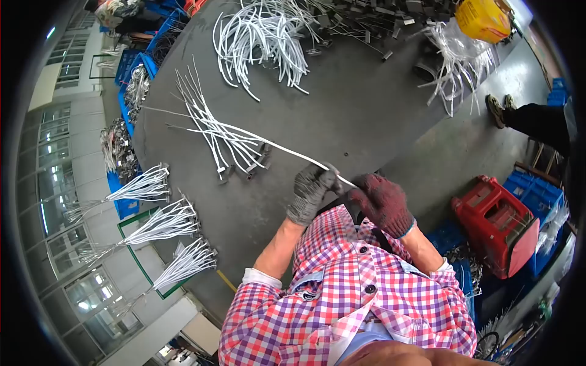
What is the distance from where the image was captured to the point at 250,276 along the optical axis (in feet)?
1.148

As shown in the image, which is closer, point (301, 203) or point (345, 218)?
point (301, 203)

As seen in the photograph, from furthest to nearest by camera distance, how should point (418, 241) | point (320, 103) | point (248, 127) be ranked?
point (248, 127), point (320, 103), point (418, 241)

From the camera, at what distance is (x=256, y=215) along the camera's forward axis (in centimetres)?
60.9

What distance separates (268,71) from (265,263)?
49.7 cm

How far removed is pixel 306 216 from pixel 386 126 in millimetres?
296

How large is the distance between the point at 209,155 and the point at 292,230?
0.425 m

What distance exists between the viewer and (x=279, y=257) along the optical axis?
36.4cm

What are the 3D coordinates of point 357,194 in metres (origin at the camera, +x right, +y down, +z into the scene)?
(0.104, 0.023, 0.308)

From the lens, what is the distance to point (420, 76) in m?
0.339

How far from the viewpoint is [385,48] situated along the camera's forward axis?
1.118ft

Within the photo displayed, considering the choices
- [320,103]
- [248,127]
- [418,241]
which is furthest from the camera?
[248,127]

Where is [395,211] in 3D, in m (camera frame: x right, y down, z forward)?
(0.167, 0.050, 0.281)

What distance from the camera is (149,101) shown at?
27.25 inches

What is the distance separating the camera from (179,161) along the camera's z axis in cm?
67.9

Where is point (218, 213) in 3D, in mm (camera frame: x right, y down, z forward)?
(-292, 122, 661)

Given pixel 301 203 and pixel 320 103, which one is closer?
pixel 301 203

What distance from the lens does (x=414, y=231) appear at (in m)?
0.288

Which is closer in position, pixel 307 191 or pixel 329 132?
pixel 307 191

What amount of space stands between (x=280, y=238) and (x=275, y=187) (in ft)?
0.735

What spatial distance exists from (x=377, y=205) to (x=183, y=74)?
812 mm

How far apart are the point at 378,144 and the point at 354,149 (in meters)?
0.063

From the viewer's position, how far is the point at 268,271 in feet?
1.168
